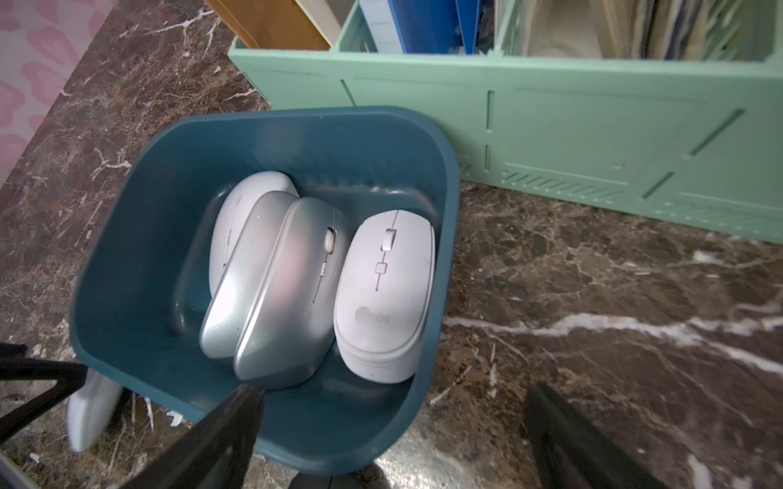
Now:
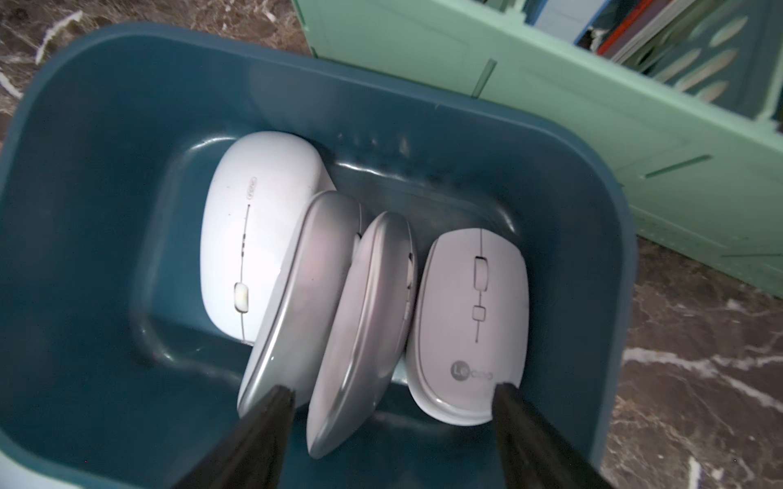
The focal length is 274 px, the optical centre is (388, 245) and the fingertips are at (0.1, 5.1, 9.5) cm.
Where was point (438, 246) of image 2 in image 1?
[363, 225]
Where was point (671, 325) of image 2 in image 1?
[621, 286]
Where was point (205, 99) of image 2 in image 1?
[224, 157]
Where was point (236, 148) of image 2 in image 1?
[239, 184]
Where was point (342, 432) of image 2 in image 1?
[262, 357]
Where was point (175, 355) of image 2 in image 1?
[191, 329]
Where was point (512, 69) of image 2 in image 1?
[352, 80]
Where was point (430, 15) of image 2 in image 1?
[300, 66]
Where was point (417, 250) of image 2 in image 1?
[349, 231]
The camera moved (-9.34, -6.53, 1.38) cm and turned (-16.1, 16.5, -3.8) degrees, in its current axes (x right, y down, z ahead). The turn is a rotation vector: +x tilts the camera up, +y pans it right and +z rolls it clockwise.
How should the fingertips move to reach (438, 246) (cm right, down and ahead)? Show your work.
In image 1: (363, 225)
Lens distortion: small
Corrected for the turn = (363, 225) rotated by (16.1, -16.5, 3.8) degrees = (278, 134)
Disparity in x = 278 - 438 = -160 px
Pixels from centre = 278 - 388 = -110 px
Depth = (focal length * move right - pixels from centre * move ahead) / disparity = (274 * (-9.34) - (-110) * 1.38) / (-160) = (-2559.16 - (-151.8)) / (-160) = -2407.36 / (-160) = 15.0 cm
Right of the camera = (x - centre x) * depth / focal length = (438 - 388) * 15.0 / 274 = 2.7 cm
Down from the camera = (y - centre y) * depth / focal length = (246 - 245) * 15.0 / 274 = 0.1 cm
Offset = (right, down, depth) - fingertips = (2.7, 0.1, 15.0) - (0.1, 5.1, 9.5) = (2.6, -5.0, 5.5) cm
Is that point where the fingertips would close? no
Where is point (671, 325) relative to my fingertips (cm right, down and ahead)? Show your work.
In image 1: (621, 286)
Lens distortion: small
Corrected for the turn = (621, 286) rotated by (16.1, -16.5, 3.8) degrees = (508, 218)
Disparity in x = 508 - 671 = -163 px
Pixels from centre = 508 - 388 = 120 px
Depth = (focal length * move right - pixels from centre * move ahead) / disparity = (274 * (-9.34) - 120 * 1.38) / (-163) = (-2559.16 - 165.6) / (-163) = -2724.76 / (-163) = 16.7 cm
Right of the camera ≈ 17.3 cm
Down from the camera ≈ 4.5 cm
Offset = (right, down, depth) - fingertips = (17.3, 4.5, 16.7) - (0.1, 5.1, 9.5) = (17.2, -0.6, 7.2) cm
Is that point where the fingertips would close? no
